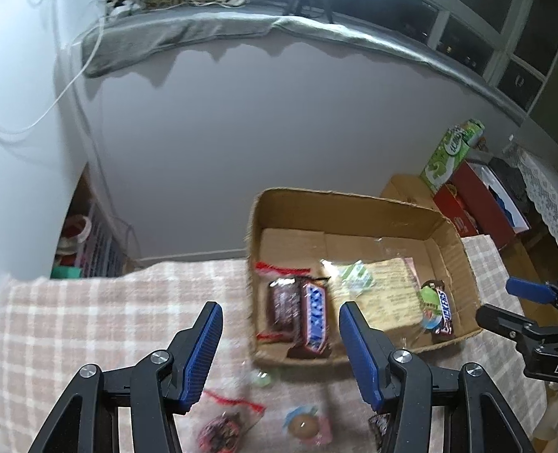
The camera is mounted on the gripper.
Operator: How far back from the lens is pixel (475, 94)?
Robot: about 0.583 metres
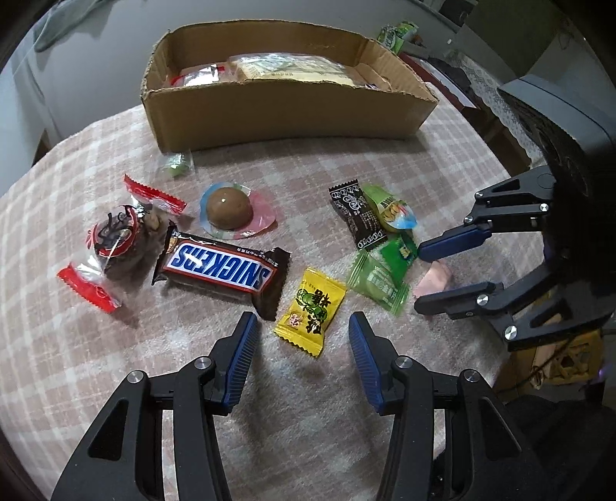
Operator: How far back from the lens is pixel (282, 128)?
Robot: about 0.168 metres
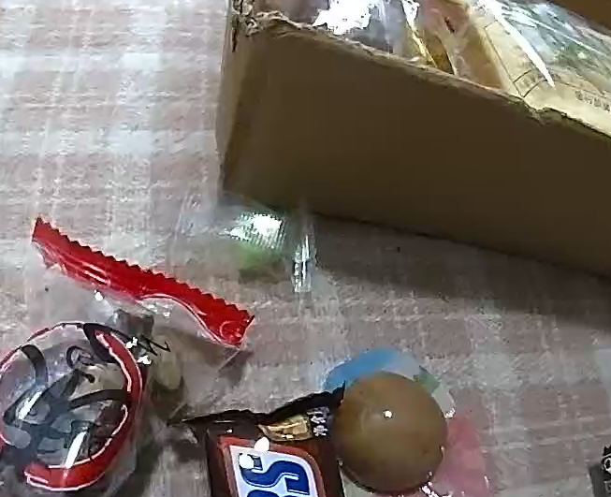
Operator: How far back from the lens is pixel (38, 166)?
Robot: about 0.155 metres
